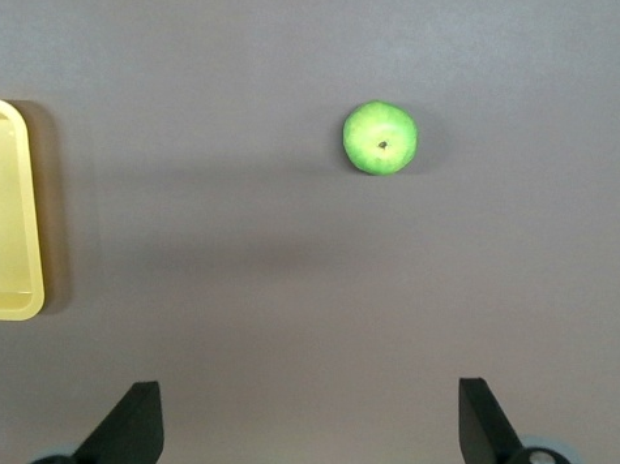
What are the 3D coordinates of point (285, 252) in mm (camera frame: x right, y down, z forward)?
(-29, 23, 607)

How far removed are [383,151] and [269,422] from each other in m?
0.391

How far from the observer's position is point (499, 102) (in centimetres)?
53.4

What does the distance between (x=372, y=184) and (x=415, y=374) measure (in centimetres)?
24.7

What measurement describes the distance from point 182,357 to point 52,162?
0.934ft

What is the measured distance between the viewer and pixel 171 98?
1.883 feet

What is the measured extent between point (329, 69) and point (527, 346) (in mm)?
405

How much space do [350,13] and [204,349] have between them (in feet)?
1.441

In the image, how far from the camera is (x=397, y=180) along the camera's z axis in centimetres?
57.0

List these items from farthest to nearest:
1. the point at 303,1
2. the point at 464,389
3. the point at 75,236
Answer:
the point at 75,236
the point at 303,1
the point at 464,389

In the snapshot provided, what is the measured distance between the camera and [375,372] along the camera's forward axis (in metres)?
0.637

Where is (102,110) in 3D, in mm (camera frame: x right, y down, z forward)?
(-237, -140, 586)

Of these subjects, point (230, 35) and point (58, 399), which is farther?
point (58, 399)

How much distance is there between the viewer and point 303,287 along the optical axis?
0.617 metres

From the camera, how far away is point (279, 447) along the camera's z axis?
0.680m

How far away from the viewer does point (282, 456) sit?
68.4cm

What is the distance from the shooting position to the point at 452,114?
543mm

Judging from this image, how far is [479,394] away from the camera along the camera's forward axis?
13.4 centimetres

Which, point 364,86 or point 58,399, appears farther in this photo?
point 58,399

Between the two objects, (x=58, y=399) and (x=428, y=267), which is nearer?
(x=428, y=267)

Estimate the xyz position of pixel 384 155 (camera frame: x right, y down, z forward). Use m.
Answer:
(0.075, -0.077, 0.501)

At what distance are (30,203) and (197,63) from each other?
249 millimetres

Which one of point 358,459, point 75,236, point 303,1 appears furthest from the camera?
point 358,459
